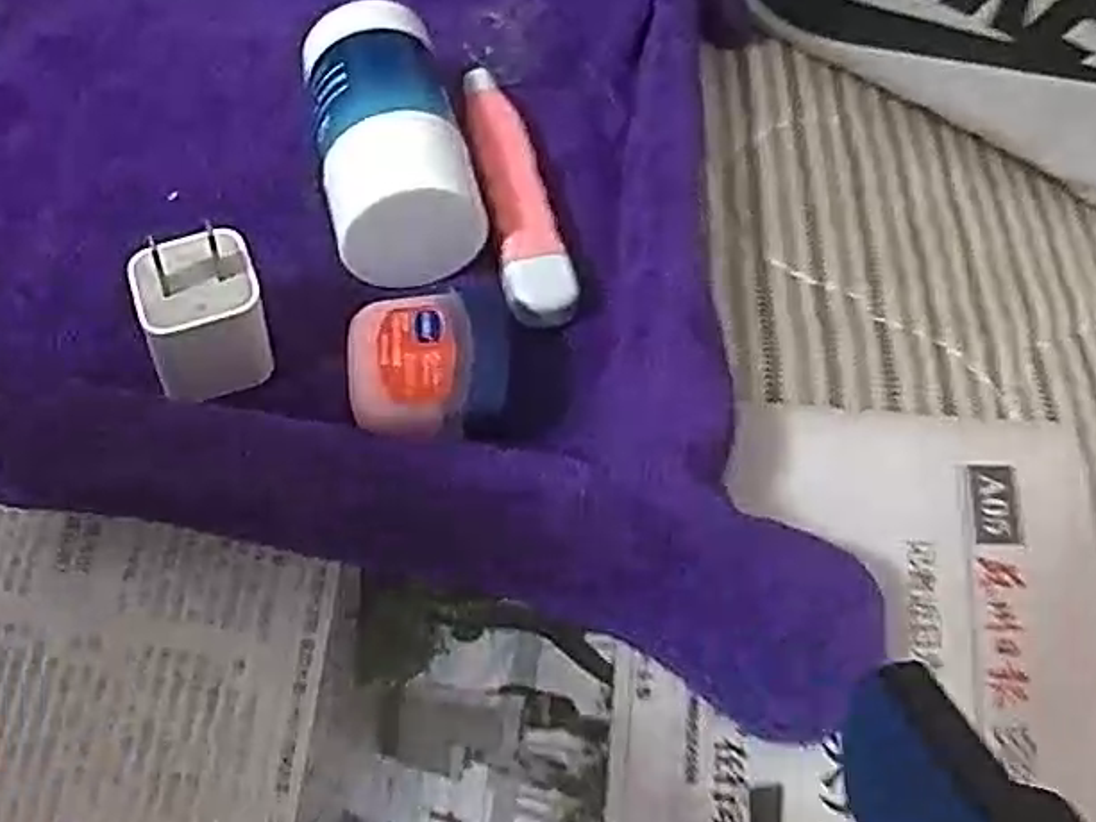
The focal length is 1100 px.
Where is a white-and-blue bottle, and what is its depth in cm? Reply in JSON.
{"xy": [390, 145], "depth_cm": 25.3}
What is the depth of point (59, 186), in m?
0.297
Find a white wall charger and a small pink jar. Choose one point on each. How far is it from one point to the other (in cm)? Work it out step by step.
White wall charger: pixel (197, 315), depth ≈ 23.3 cm
Small pink jar: pixel (408, 363), depth ≈ 23.5 cm
Difference in the image plane ≈ 4.6 cm
Depth difference = 23.5 − 23.3 = 0.2 cm
Straight-line distance = √(difference in the image plane² + depth difference²) = √(4.6² + 0.2²) = 4.6 cm
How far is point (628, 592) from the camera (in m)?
0.209
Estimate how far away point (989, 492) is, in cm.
22.8
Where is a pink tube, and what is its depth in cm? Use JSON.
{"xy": [519, 199], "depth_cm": 27.4}
